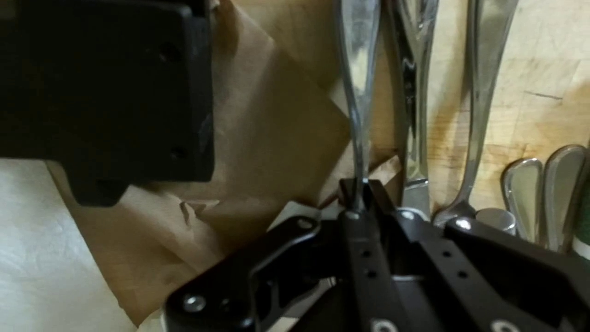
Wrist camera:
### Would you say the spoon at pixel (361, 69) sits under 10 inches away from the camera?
Yes

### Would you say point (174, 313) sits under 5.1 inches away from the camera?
Yes

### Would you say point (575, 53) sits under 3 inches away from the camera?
No

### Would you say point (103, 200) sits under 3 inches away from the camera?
No

